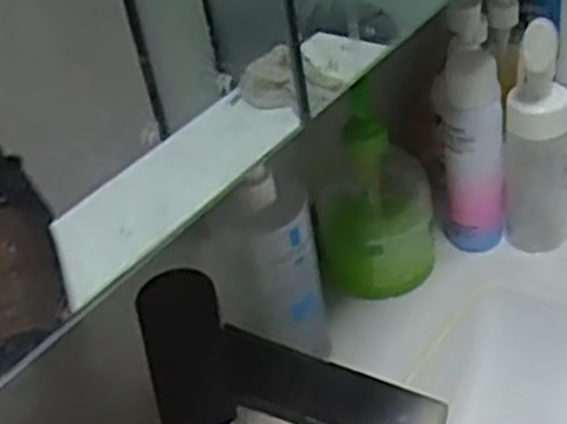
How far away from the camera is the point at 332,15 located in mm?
1041

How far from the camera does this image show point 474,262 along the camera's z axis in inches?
27.32

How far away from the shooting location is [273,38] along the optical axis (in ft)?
3.901

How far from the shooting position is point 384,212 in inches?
25.61

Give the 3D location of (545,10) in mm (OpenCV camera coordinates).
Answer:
(237, -182, 779)

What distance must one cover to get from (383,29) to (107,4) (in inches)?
19.85

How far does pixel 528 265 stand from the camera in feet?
2.209

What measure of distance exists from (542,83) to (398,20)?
45.9 centimetres

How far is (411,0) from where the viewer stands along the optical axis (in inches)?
39.83

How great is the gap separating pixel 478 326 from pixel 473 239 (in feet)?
0.288

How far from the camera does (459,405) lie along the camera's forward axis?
635 millimetres

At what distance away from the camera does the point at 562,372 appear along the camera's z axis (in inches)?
24.10

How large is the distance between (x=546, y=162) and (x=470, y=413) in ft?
0.636

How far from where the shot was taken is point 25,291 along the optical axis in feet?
1.652

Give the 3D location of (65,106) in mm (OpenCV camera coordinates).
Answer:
(-359, -177, 1519)

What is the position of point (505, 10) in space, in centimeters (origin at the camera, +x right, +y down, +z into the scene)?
(19.5, -17.7, 76.1)
